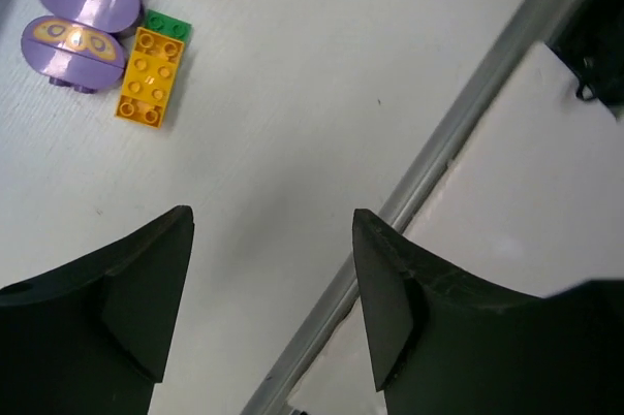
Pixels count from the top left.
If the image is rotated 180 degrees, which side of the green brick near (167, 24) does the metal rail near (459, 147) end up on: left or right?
Left

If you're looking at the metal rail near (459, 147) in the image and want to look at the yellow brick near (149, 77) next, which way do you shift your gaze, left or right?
Left

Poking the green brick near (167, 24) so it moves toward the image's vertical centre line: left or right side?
Left

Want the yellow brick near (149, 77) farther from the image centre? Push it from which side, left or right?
Right

